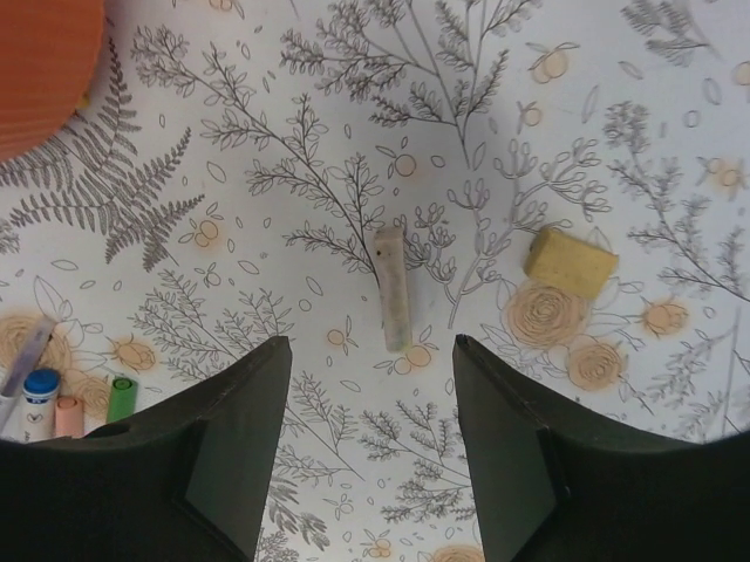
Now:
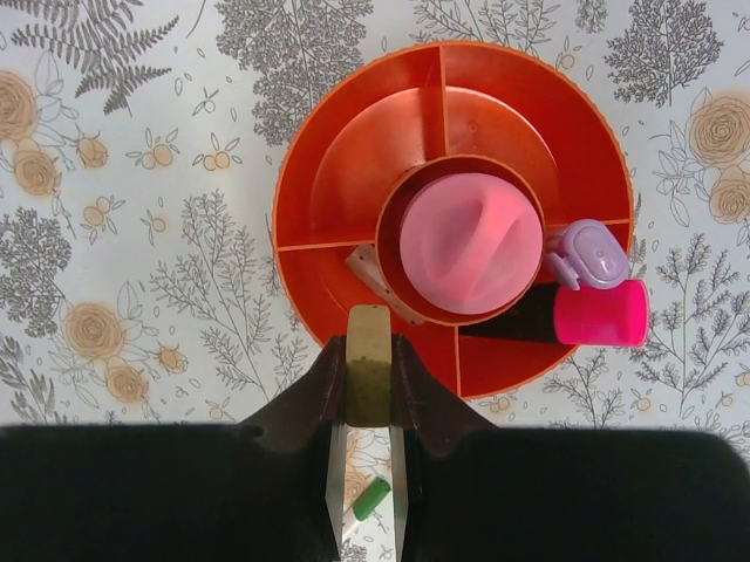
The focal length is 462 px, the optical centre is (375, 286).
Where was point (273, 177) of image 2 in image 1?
out of view
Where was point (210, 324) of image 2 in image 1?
out of view
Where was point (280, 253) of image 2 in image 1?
out of view
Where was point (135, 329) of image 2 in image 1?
out of view
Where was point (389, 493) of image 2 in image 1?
[140, 392]
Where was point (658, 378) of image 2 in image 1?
[408, 115]
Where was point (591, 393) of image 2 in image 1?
[320, 174]
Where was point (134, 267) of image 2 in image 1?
out of view
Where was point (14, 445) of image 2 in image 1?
on the gripper
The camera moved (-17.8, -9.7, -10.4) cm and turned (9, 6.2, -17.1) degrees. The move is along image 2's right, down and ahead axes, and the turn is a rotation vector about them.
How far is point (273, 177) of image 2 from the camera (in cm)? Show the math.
Match in image 1: out of view, so can't triangulate
Estimated depth ≈ 28.0 cm
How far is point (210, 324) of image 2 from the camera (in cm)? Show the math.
Match in image 1: out of view, so can't triangulate
Estimated depth ≈ 30.2 cm
